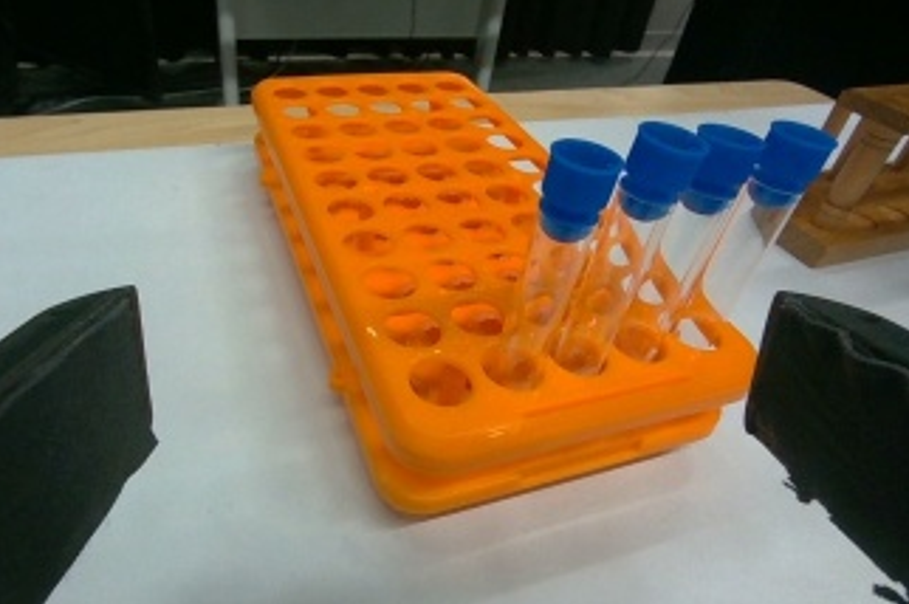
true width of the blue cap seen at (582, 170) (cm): 1.4
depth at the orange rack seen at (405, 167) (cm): 26.6
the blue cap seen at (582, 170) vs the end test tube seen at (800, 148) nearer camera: blue cap
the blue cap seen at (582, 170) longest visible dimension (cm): 2.3
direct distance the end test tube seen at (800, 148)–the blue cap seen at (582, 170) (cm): 6.8
